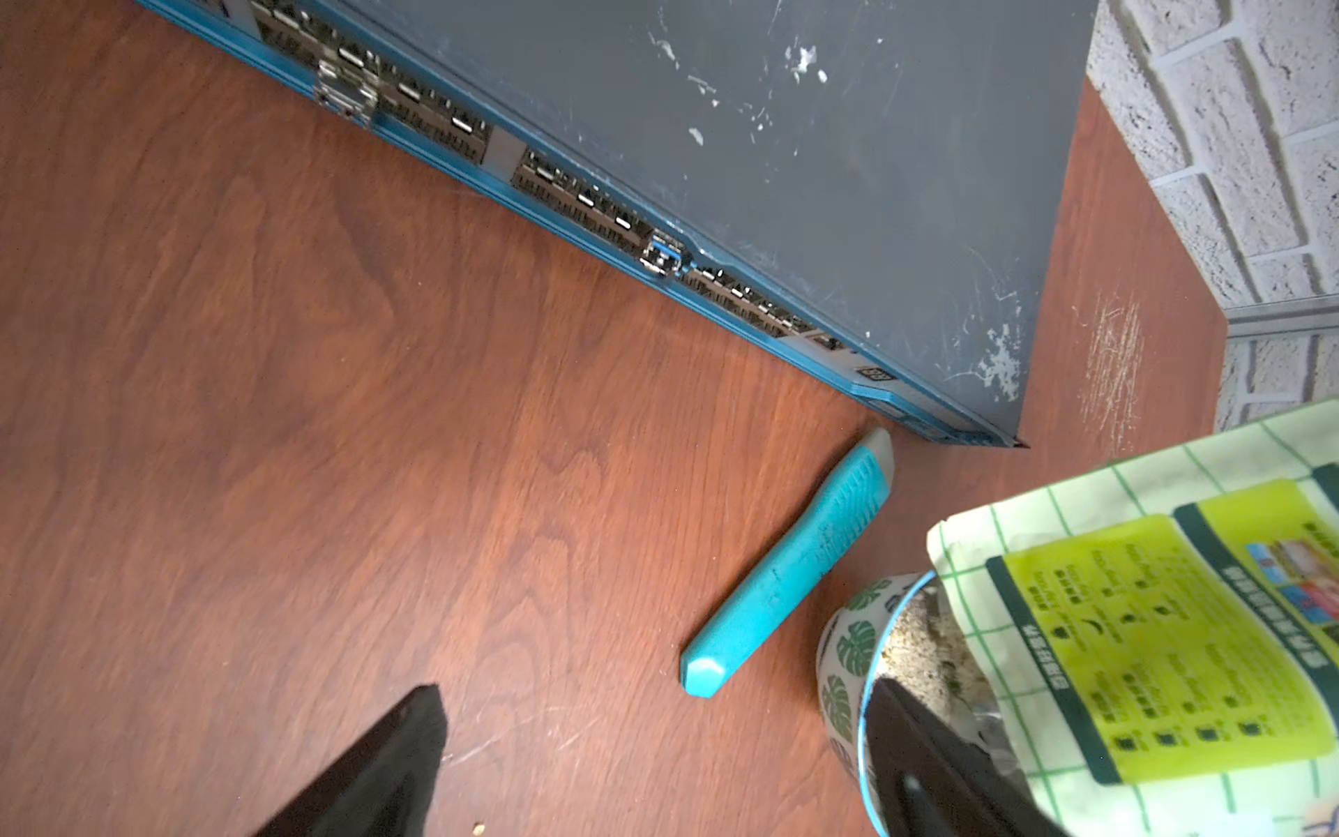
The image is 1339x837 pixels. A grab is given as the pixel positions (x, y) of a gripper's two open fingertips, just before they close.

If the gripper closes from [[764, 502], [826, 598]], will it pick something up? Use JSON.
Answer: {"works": true}

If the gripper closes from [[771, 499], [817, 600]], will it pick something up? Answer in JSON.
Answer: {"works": true}

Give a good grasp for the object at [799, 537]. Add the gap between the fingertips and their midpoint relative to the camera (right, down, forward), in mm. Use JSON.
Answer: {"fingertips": [[771, 513], [818, 589]], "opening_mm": 50, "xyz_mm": [67, 56, 232]}

